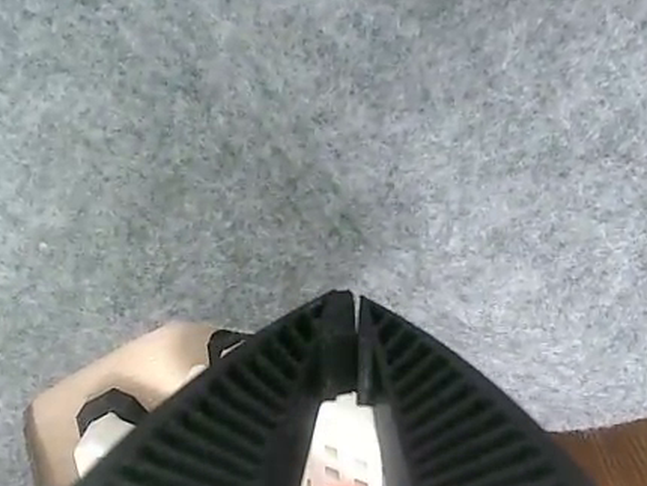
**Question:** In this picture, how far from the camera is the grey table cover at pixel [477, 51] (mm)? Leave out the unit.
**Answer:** 180

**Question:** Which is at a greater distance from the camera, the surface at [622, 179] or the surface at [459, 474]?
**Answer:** surface at [622, 179]

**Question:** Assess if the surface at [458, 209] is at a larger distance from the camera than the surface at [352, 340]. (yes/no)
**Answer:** Yes

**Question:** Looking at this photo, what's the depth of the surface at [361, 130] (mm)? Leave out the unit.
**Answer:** 193

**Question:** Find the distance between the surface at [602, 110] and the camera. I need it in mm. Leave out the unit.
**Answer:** 182

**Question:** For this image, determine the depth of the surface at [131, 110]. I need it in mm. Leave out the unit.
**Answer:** 202

